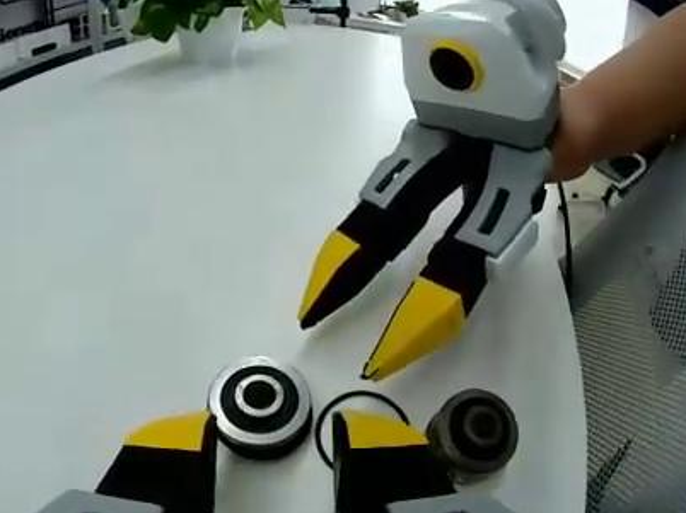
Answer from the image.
Can you tell me which is farther away, the surface at (174, 259) or the surface at (304, 440)? the surface at (174, 259)
What is the distance between the camera and the surface at (87, 334), in inches? roughly 6.1 inches
How far is the surface at (110, 19) from where the picture was taken, in inches? roughly 66.8 inches
